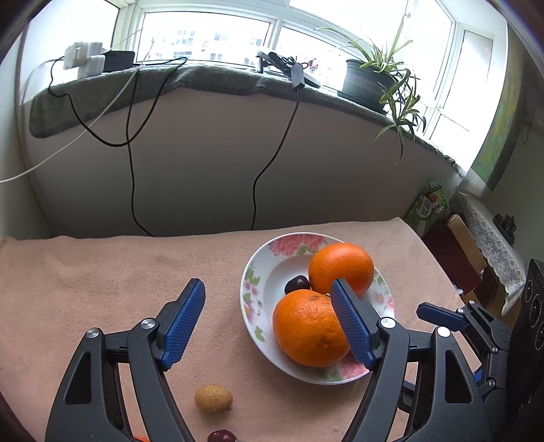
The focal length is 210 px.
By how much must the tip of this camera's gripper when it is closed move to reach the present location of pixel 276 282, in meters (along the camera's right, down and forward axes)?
(0.009, 0.026, 0.091)

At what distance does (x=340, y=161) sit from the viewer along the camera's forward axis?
1.420ft

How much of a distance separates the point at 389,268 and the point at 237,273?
0.24 metres

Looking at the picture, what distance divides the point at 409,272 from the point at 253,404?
0.32 m

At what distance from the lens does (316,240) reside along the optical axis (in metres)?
0.26

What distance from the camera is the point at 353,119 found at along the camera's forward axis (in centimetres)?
36.8

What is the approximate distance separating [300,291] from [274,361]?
0.06m

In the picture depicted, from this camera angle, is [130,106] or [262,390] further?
[130,106]

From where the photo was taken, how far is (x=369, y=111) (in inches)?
14.47

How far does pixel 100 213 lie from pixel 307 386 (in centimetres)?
43.5

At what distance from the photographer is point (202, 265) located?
227 millimetres

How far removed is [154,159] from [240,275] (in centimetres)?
23.5

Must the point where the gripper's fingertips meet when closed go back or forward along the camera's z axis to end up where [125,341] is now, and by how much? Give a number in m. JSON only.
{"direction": "back", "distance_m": 0.072}

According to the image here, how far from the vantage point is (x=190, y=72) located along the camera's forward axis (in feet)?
0.74

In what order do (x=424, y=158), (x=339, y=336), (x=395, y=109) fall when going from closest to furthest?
(x=339, y=336) → (x=395, y=109) → (x=424, y=158)

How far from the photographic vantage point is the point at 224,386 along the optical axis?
13.9 cm

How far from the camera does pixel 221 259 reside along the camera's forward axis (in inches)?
9.44

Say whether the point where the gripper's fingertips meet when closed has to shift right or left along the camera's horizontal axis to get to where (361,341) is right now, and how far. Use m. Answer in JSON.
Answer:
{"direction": "right", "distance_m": 0.037}

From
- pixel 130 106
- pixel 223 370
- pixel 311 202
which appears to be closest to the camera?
pixel 223 370

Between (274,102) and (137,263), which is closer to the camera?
(137,263)

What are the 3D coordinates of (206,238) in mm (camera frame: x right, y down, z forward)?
(-79, 16, 260)

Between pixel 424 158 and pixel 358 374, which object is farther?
pixel 424 158

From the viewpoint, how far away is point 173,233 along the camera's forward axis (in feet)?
1.33

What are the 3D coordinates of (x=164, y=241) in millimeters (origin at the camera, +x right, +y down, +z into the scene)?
(-128, 19, 237)

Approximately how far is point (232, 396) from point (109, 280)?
6.77 inches

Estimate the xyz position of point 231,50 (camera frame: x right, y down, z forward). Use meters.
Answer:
(-0.187, -0.891, 0.773)

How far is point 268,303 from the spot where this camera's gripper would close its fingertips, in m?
0.08
